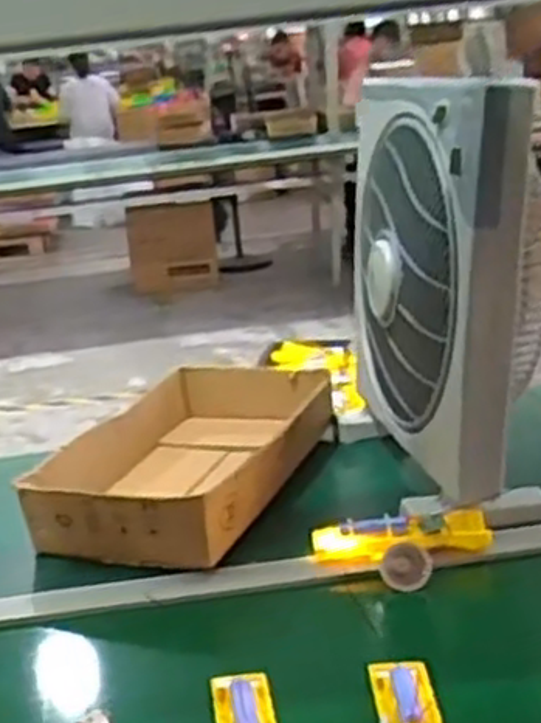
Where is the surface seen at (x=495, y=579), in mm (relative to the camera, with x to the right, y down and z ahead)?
(216, 211, 972)

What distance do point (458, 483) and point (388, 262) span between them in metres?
0.236

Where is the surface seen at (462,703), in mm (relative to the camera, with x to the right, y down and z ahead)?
(205, 364, 1056)

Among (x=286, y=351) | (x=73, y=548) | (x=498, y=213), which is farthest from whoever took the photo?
(x=286, y=351)

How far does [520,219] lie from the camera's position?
89.2cm

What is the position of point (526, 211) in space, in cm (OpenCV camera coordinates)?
(21.5, -12.4, 89.3)

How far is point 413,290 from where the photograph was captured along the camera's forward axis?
39.62 inches

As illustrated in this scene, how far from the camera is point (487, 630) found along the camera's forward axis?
0.999 m

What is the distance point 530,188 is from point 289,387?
469 mm

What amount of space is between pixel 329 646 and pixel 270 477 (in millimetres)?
209

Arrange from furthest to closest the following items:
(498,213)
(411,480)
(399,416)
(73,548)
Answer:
1. (411,480)
2. (399,416)
3. (73,548)
4. (498,213)

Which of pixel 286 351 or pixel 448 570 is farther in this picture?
pixel 286 351

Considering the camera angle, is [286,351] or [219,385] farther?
[286,351]

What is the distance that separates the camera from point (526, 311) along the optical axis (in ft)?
3.207

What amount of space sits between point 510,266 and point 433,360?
12.7cm

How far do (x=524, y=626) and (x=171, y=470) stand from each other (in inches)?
16.64

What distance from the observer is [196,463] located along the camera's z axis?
1.180 metres

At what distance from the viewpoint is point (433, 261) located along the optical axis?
0.961 meters

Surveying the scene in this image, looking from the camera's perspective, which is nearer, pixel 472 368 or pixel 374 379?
pixel 472 368

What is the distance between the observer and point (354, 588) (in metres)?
0.933

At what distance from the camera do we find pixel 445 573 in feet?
3.276

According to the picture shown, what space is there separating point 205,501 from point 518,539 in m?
0.303

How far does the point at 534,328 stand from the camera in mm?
971
